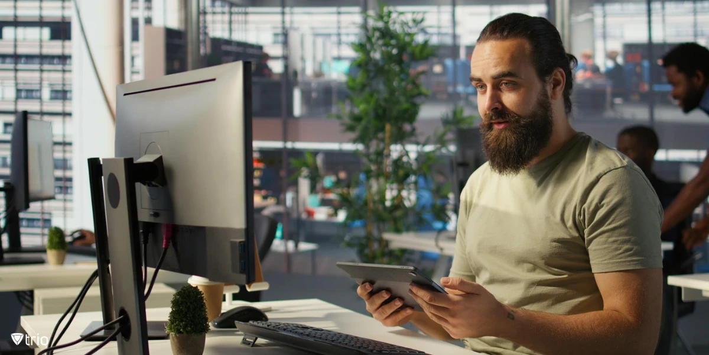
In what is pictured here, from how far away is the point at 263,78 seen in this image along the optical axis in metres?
6.17

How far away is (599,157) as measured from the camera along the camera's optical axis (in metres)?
1.57

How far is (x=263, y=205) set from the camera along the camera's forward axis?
6172mm

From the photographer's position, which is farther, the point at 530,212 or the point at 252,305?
the point at 252,305

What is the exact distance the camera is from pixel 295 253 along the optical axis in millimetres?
6410

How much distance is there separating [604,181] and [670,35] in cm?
496

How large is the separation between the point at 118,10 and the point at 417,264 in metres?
3.17

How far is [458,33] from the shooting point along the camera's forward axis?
6098 millimetres

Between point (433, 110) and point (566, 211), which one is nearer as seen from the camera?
point (566, 211)

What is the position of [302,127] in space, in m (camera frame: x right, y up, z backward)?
(-0.48, 0.47, -6.27)

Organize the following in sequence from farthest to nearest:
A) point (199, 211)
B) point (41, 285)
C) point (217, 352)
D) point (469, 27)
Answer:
point (469, 27)
point (41, 285)
point (217, 352)
point (199, 211)

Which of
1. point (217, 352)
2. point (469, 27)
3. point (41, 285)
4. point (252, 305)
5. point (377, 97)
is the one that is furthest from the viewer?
point (469, 27)

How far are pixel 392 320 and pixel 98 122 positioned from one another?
435 centimetres

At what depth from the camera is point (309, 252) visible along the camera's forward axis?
6398mm

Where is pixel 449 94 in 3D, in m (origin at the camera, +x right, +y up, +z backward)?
(0.86, 0.75, -6.07)

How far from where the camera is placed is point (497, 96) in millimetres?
1701

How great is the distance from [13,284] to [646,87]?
5108mm

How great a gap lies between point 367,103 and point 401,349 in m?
3.64

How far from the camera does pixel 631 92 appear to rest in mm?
5812

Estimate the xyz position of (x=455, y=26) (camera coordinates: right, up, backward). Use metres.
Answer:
(0.92, 1.38, -6.11)

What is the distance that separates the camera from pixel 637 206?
1.47 m

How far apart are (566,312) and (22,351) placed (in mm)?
1592

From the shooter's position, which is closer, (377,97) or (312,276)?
(377,97)
